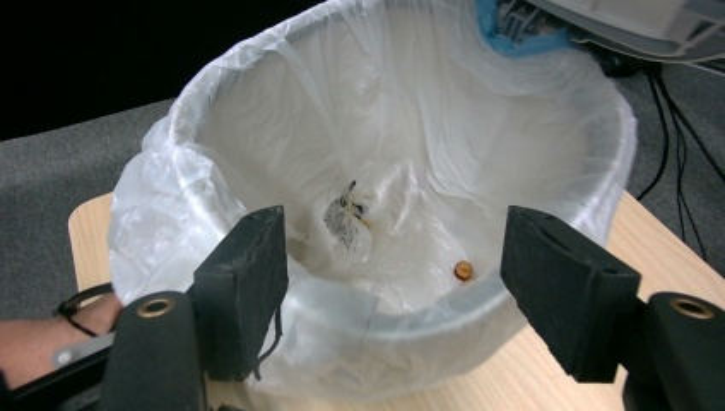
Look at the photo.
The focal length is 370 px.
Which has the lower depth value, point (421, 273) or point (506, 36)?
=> point (506, 36)
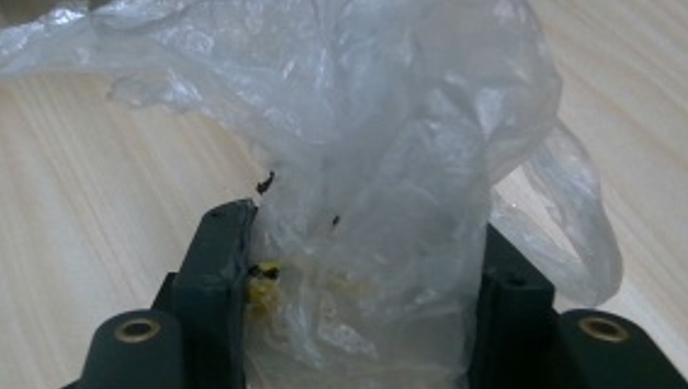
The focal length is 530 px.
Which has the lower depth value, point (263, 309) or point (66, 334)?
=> point (263, 309)
